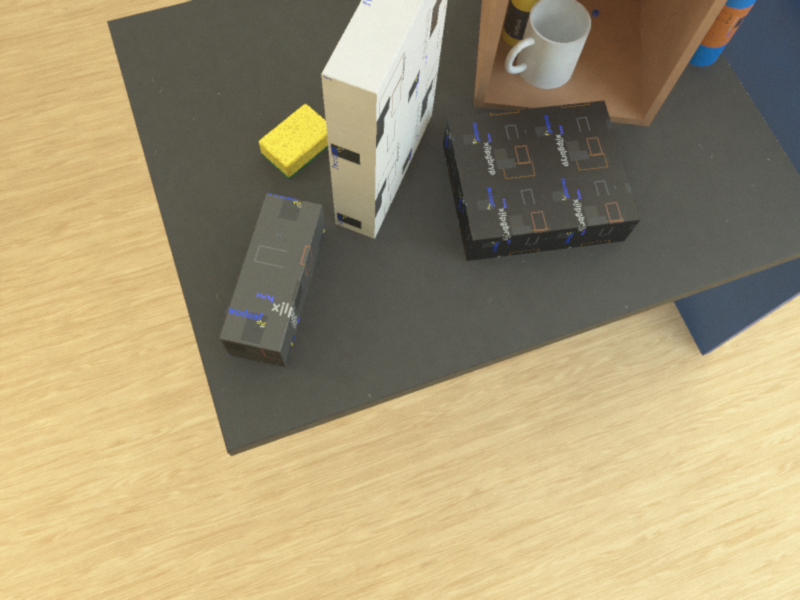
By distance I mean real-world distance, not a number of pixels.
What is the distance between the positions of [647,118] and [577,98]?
10.0 centimetres

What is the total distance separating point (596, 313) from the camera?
0.909 metres

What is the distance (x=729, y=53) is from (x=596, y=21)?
0.943 ft

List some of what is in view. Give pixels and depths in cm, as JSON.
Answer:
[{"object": "box", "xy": [538, 180], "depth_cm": 90.2}]

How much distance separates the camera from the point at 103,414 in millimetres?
1467

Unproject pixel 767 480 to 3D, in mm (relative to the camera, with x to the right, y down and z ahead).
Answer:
(756, 371, 1473)

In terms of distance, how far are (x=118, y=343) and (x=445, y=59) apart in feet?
3.055

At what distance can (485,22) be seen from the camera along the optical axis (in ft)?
3.181

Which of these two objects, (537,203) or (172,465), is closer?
(537,203)

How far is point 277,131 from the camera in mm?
947

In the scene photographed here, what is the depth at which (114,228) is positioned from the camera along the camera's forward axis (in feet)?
5.304

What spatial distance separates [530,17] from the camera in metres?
0.945

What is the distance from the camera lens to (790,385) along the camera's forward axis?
154.8 cm

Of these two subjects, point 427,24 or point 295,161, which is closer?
point 427,24

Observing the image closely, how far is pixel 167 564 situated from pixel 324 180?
0.854 meters

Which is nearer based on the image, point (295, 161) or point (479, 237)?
point (479, 237)

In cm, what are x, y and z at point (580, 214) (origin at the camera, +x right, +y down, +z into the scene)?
(22.3, -10.6, 88.7)

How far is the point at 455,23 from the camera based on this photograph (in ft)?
3.497
